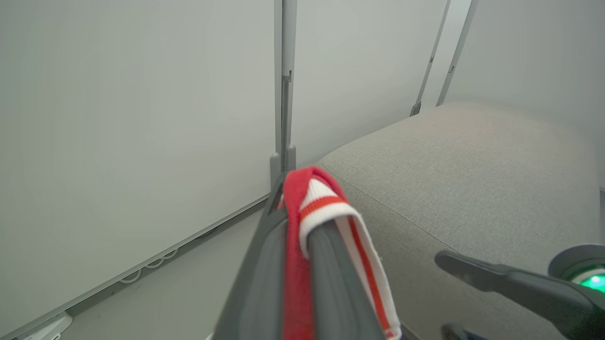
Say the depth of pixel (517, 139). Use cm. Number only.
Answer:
64.4
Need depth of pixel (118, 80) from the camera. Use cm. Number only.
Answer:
41.3
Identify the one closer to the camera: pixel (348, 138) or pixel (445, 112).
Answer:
pixel (445, 112)
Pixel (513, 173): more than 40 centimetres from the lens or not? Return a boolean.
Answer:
true
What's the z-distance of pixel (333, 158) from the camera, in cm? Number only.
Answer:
58.2
